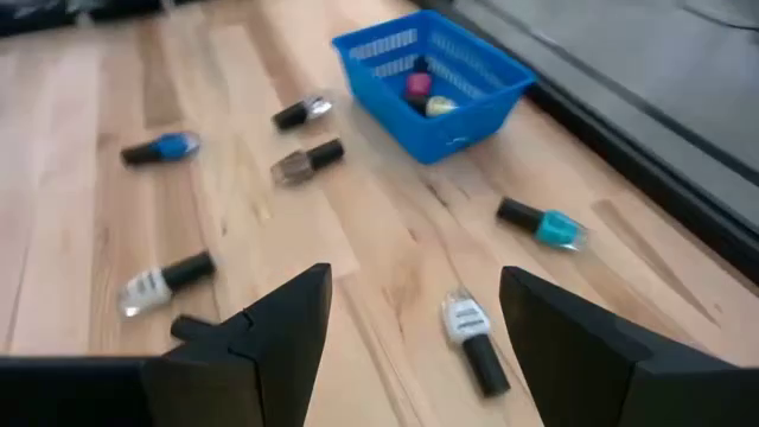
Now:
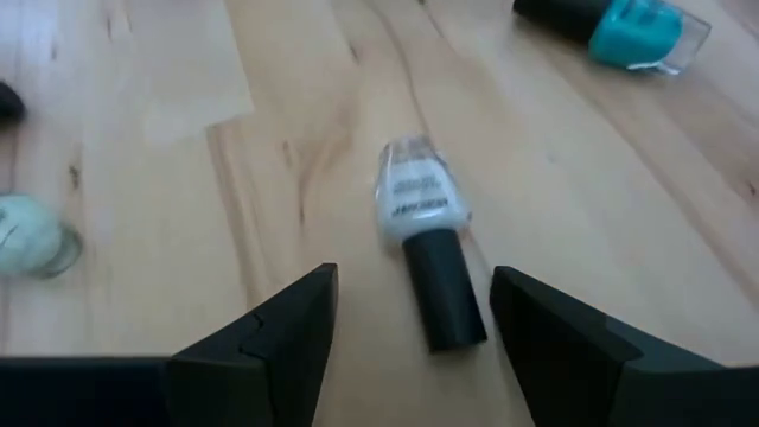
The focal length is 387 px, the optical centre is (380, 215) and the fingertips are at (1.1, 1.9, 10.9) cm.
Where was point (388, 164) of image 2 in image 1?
[449, 302]
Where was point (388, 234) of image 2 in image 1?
[454, 338]
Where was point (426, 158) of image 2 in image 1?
[467, 298]
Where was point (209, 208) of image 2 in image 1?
[347, 327]
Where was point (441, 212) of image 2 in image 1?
[481, 326]
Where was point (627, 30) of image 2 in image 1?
[553, 230]
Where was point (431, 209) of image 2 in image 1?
[476, 325]
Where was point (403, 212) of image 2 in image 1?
[463, 327]
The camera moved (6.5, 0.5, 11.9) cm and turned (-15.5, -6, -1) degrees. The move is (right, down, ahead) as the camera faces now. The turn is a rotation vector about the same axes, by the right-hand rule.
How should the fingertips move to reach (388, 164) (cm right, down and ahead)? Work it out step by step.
Match in image 1: (449, 302)
Lens distortion: small
Without the rotation = (449, 302) rotated by (15.5, 6, 1) degrees = (489, 198)
Parallax in x = 489 - 388 = 101 px
Pixels from centre = 489 - 380 = 109 px
Depth = (focal length · move right - pixels from centre · move ahead) / parallax = (387 · 6.5 - 109 · 11.9) / 101 = (2515.5 - 1297.1) / 101 = 1218.4 / 101 = 12.1 cm
Right of the camera = (x - centre x) · depth / focal length = (388 - 380) · 12.1 / 387 = 0.3 cm
Down from the camera = (y - centre y) · depth / focal length = (164 - 215) · 12.1 / 387 = -1.6 cm
From the fingertips = (right, down, depth) - fingertips = (0.3, -1.6, 12.1) - (1.1, 1.9, 10.9) = (-0.8, -3.5, 1.2) cm
Between the fingers? no
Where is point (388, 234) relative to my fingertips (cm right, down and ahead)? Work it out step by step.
Match in image 1: (454, 338)
Lens distortion: small
Without the rotation = (454, 338) rotated by (15.5, 6, 1) degrees = (491, 233)
Parallax in x = 491 - 388 = 103 px
Pixels from centre = 491 - 380 = 111 px
Depth = (focal length · move right - pixels from centre · move ahead) / parallax = (387 · 6.5 - 111 · 11.9) / 103 = (2515.5 - 1320.9) / 103 = 1194.6 / 103 = 11.6 cm
Right of the camera = (x - centre x) · depth / focal length = (388 - 380) · 11.6 / 387 = 0.2 cm
Down from the camera = (y - centre y) · depth / focal length = (234 - 215) · 11.6 / 387 = 0.6 cm
From the fingertips = (right, down, depth) - fingertips = (0.2, 0.6, 11.6) - (1.1, 1.9, 10.9) = (-0.9, -1.3, 0.7) cm
Between the fingers? maybe
